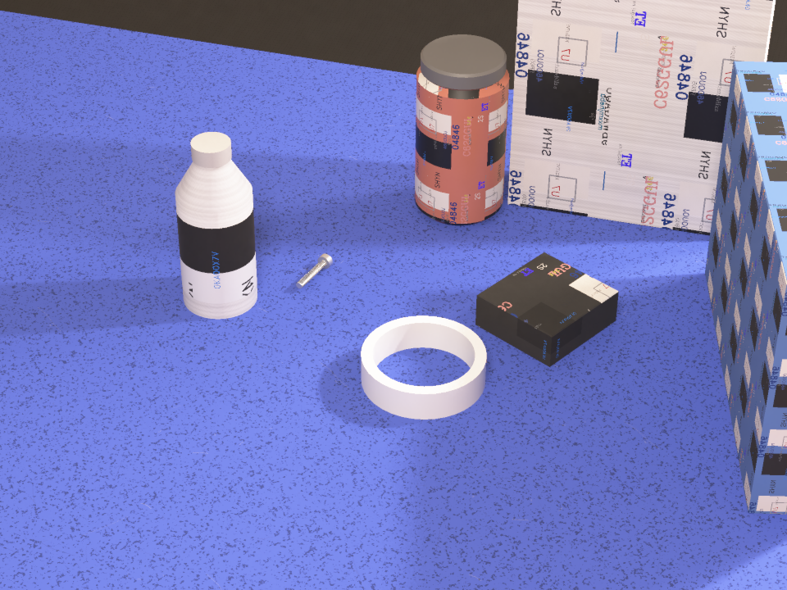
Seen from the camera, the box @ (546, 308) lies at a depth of 1.37 m.
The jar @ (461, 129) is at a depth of 1.45 m.
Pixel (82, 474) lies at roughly 1.27 m from the camera.
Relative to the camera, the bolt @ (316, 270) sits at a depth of 1.45 m.
